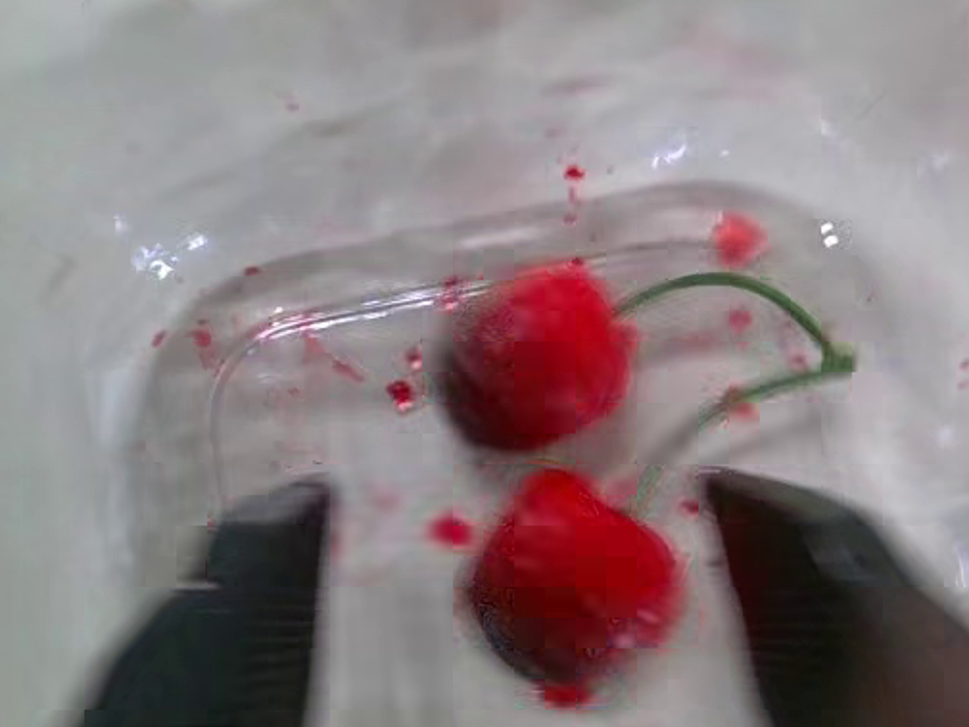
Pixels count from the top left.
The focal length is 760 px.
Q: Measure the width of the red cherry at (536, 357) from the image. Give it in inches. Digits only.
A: 1.2
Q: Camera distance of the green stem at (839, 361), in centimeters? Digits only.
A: 12.4
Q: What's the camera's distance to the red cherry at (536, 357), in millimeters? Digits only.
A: 116
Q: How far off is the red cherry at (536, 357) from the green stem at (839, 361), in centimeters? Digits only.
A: 5.2
